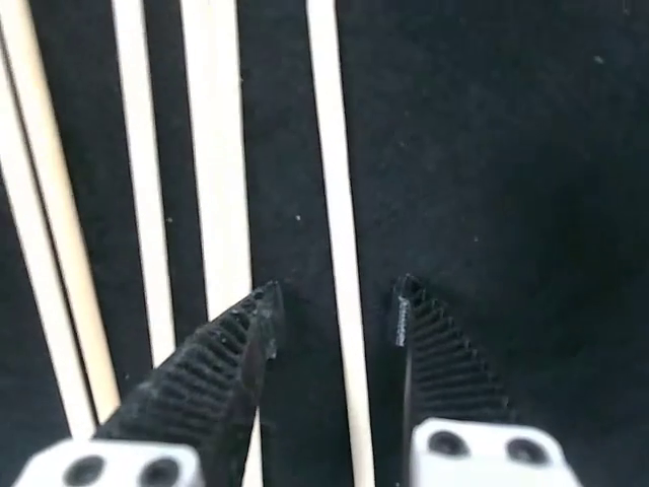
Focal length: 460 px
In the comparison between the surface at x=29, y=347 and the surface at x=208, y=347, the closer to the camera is the surface at x=208, y=347.
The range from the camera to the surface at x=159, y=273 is 118 mm.
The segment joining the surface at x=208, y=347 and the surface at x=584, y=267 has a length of 100 mm.
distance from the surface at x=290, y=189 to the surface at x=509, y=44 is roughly 64 mm
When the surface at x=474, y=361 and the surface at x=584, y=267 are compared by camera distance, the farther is the surface at x=584, y=267.
